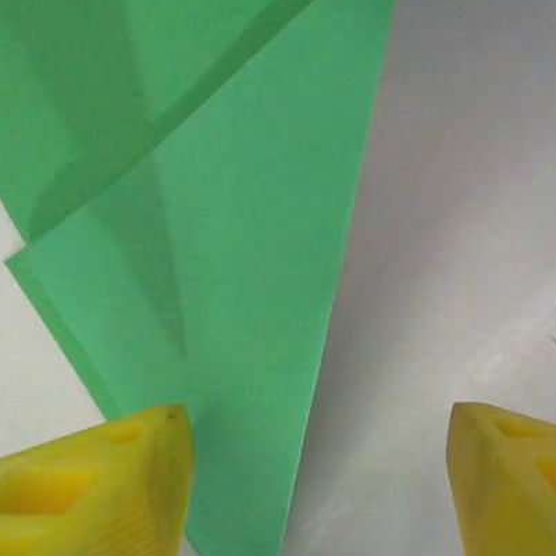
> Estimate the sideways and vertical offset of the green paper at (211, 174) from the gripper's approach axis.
2.4 cm left, 3.1 cm up
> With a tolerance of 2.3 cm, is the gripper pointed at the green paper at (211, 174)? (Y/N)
N
